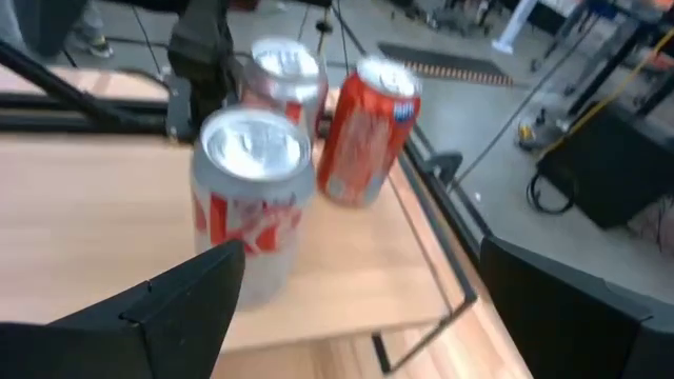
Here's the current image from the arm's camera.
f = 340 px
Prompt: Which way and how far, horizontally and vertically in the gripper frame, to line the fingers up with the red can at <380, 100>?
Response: Right by 2.3 centimetres, up by 3.0 centimetres

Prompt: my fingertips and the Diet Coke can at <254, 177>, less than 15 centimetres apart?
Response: Yes

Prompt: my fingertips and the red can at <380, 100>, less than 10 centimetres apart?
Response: No

